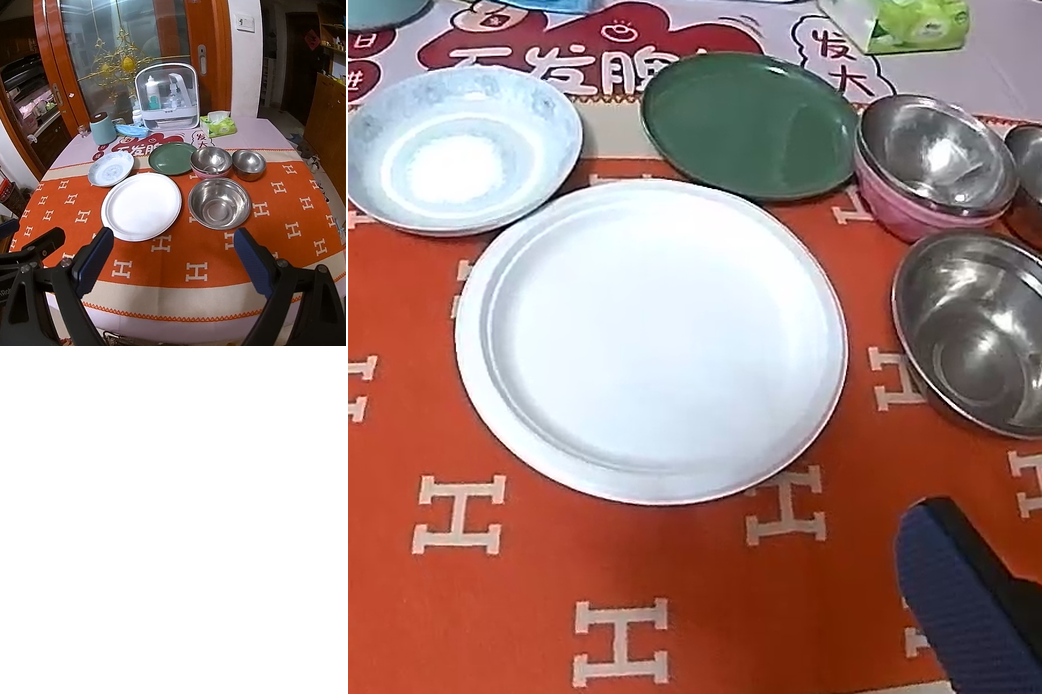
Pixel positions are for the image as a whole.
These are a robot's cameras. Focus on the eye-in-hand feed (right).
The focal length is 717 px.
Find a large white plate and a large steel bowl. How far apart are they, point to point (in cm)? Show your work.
Large white plate: pixel (651, 337), depth ≈ 42.5 cm
Large steel bowl: pixel (996, 331), depth ≈ 42.5 cm
Gap across the image ≈ 23.5 cm
Depth gap = 42.5 - 42.5 = 0.0 cm
Distance = √(gap across the image² + depth gap²) = √(23.5² + 0.0²) = 23.5 cm
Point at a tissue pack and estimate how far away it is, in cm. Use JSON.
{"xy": [894, 0], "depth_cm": 59.8}
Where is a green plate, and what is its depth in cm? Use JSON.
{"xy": [752, 127], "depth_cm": 54.4}
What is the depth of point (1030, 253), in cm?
41.1
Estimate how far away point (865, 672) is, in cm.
30.9
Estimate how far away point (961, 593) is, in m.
0.087
